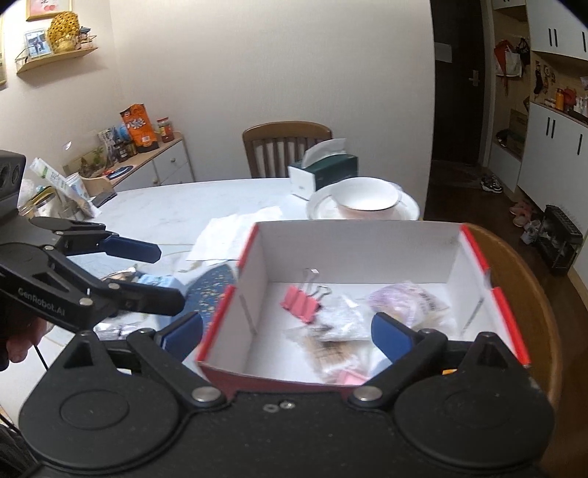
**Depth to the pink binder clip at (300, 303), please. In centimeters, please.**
~35.7 centimeters

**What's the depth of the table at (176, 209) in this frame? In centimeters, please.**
~66.8 centimeters

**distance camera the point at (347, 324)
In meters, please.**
~0.298 meters

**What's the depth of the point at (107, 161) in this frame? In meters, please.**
~1.080 meters

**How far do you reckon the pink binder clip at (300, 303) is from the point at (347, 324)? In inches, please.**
~3.1 inches

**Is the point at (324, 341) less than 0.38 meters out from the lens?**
yes

